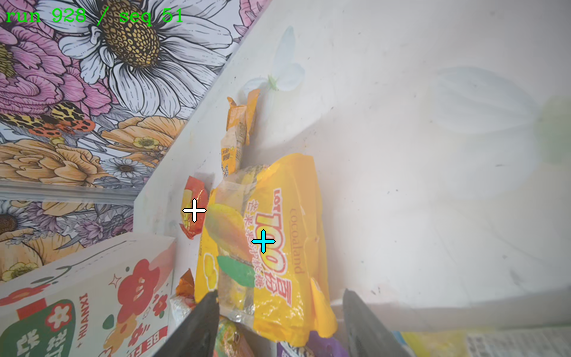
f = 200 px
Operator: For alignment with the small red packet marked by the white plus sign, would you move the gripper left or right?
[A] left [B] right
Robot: A
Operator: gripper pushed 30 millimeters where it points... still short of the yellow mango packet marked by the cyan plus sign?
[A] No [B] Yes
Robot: B
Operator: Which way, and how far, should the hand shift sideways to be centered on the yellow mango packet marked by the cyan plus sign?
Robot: 11 millimeters left
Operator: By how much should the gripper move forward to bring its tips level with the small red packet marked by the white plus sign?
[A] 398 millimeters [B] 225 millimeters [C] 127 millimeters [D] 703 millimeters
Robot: B
